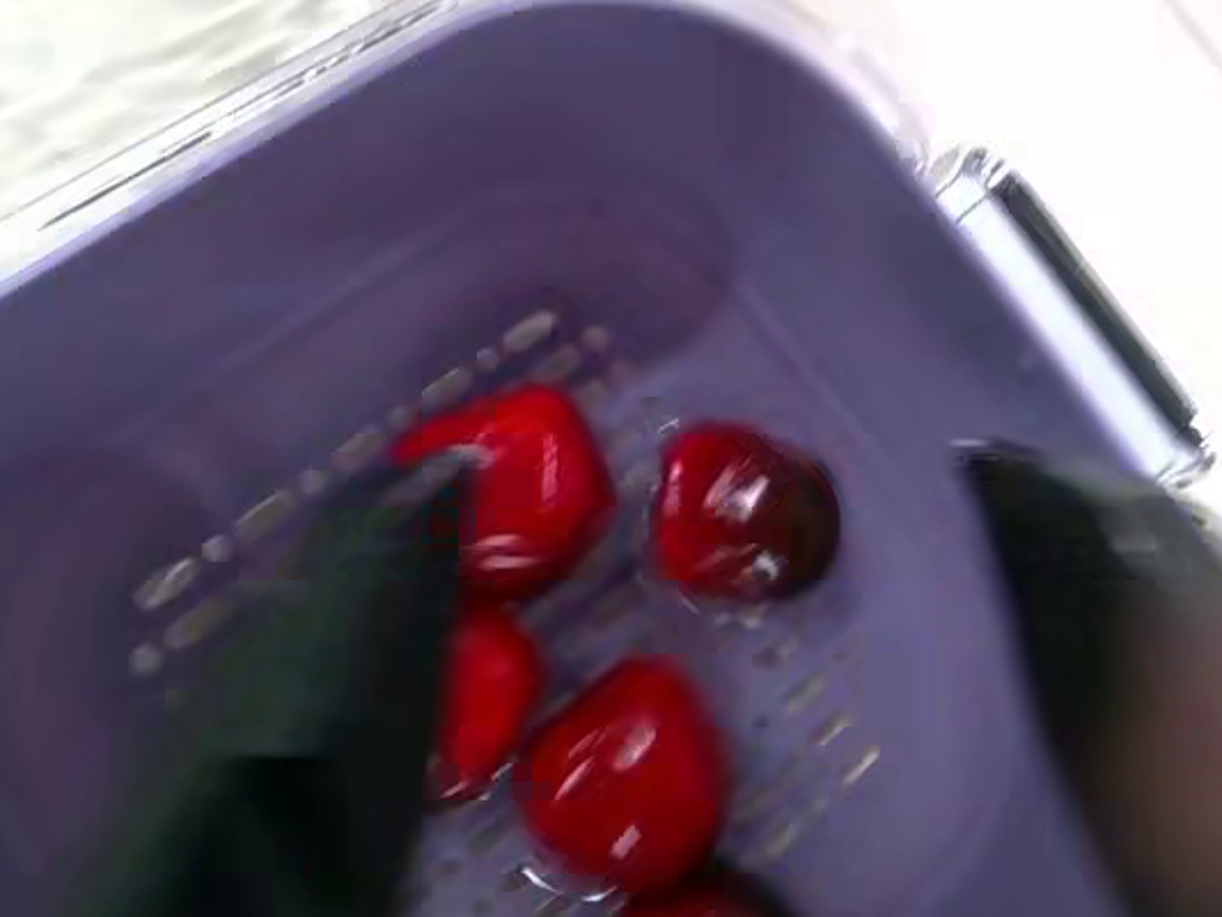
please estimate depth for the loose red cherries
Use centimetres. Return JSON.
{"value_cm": 13.7}
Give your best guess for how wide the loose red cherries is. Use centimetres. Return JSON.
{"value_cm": 3.2}
